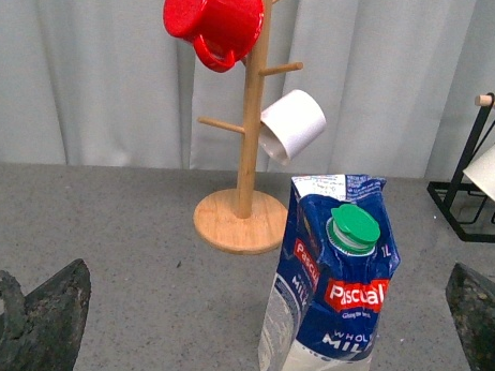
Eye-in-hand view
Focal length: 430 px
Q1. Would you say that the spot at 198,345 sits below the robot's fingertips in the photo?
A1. yes

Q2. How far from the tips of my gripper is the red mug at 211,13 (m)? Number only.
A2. 0.32

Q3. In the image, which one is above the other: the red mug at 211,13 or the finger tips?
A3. the red mug at 211,13

